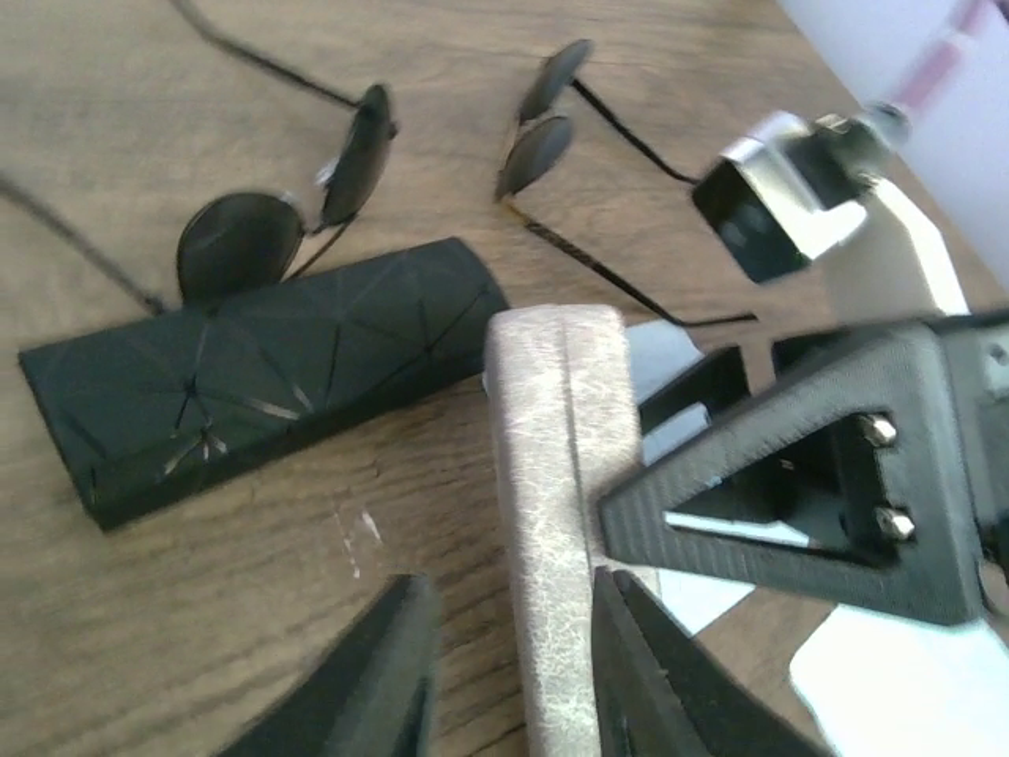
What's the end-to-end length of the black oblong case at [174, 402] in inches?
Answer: 6.2
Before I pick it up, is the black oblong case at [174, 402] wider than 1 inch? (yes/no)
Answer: Yes
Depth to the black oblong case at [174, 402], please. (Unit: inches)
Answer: 7.2
